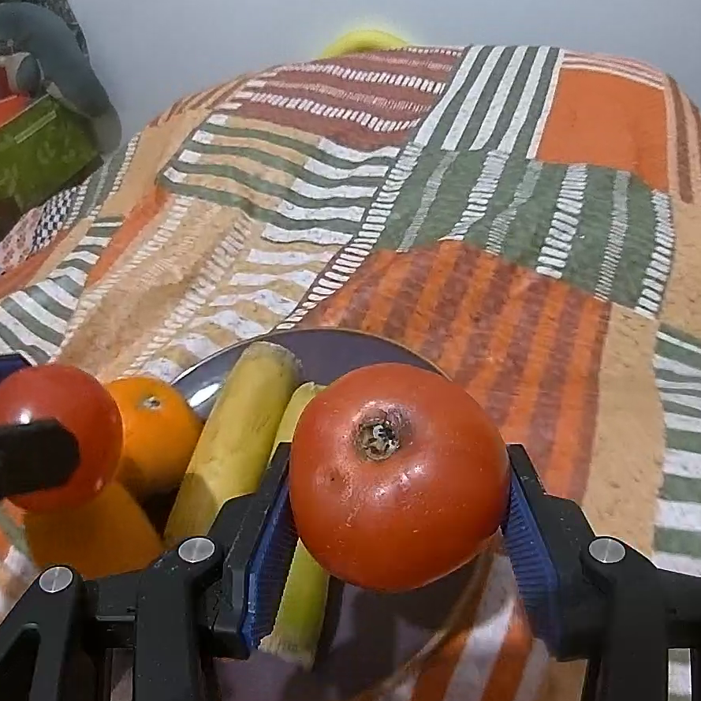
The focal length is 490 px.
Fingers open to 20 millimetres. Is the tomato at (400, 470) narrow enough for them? No
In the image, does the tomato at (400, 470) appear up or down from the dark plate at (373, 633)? Up
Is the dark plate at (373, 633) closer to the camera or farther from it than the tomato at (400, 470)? Farther
